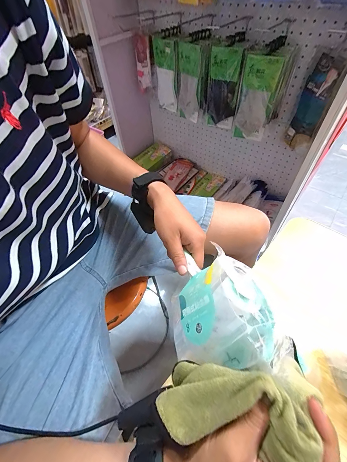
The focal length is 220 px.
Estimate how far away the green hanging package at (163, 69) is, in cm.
85.3
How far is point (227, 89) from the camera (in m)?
0.726
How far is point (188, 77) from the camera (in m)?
0.795
